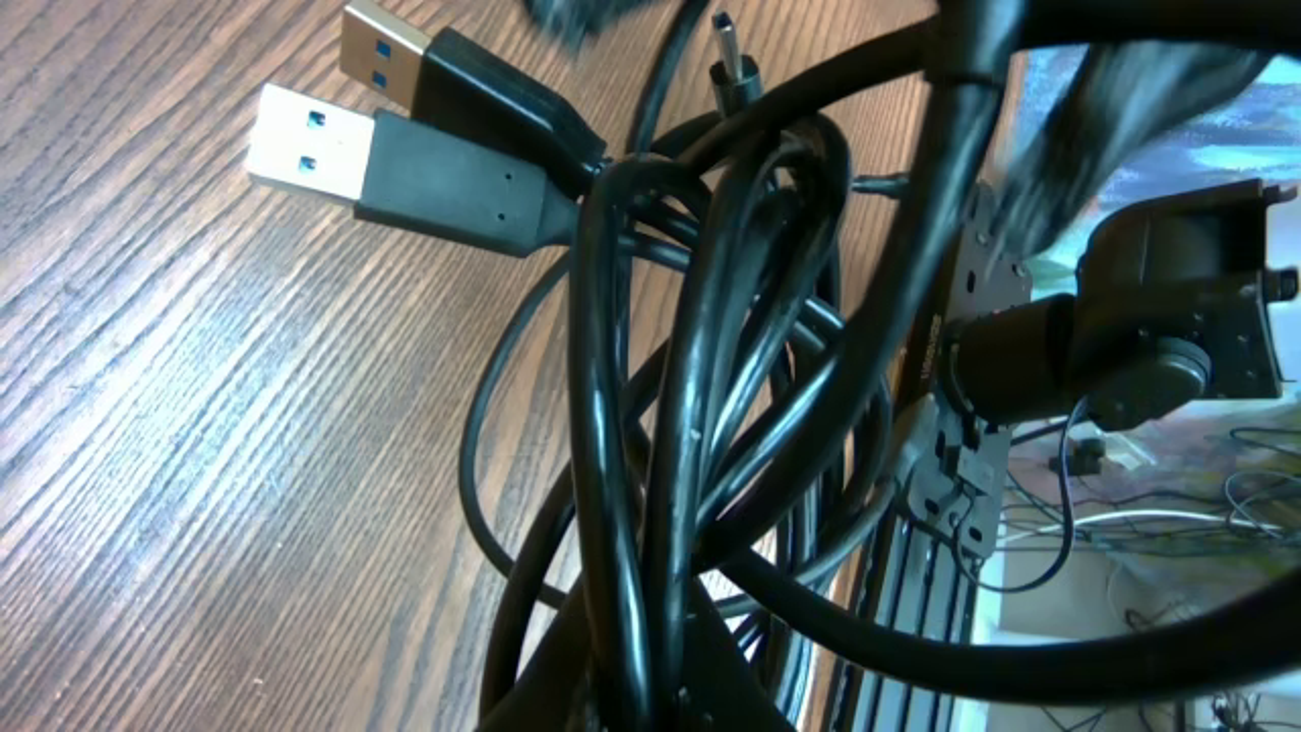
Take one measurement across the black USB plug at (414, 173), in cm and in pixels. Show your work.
Physical span ≈ 1.4 cm
Opposite edges: (401, 227), (426, 126)
Span in the image = √((426 − 401)² + (227 − 126)²) = 104 px
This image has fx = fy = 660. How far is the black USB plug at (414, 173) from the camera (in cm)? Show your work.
Depth = focal length × physical span / span in the image = 660 × 1.4 / 104 = 8.9 cm
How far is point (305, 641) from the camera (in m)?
0.221
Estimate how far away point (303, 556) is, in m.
0.227
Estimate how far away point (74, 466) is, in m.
0.202
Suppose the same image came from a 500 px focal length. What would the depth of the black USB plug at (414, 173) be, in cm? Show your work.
Depth = focal length × physical span / span in the image = 500 × 1.4 / 104 = 6.7 cm
